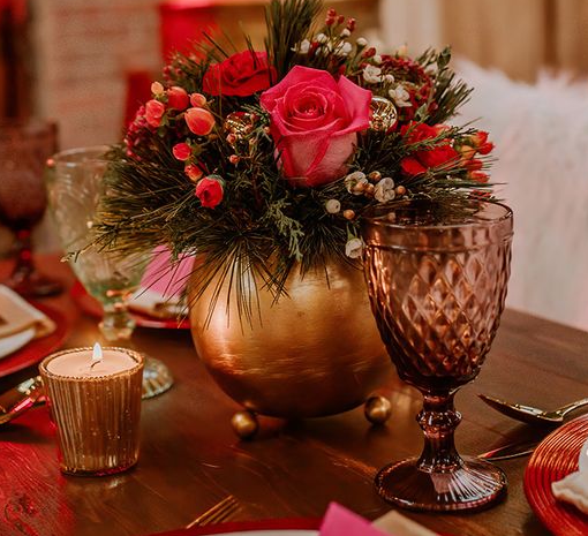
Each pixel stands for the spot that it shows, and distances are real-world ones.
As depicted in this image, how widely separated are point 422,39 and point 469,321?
3764 millimetres

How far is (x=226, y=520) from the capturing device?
0.75m

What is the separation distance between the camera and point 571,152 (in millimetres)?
1556

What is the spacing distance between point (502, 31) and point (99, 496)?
376 centimetres

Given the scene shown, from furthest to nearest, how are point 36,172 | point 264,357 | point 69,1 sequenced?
point 69,1, point 36,172, point 264,357

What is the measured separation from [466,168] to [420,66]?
0.11 m

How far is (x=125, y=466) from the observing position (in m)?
0.84

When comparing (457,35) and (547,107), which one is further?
(457,35)

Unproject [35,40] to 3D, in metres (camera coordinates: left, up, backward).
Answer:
(0.92, 0.81, -4.06)

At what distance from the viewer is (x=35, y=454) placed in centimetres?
89

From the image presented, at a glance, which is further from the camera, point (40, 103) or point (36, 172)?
point (40, 103)

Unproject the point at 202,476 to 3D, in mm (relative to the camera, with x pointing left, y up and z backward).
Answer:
(66, -150, -823)

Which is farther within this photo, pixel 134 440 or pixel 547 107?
pixel 547 107

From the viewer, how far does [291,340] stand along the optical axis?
838 millimetres

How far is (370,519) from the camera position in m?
0.74

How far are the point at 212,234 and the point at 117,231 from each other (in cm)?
10

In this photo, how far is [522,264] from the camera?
160 cm

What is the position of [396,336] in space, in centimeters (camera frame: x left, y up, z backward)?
(-7, -4, -75)

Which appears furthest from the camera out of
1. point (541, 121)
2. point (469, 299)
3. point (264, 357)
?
point (541, 121)

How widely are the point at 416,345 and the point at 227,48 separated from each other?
46cm

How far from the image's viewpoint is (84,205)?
1.11 metres

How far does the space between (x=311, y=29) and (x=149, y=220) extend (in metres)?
0.20

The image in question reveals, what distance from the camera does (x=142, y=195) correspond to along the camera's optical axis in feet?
2.94
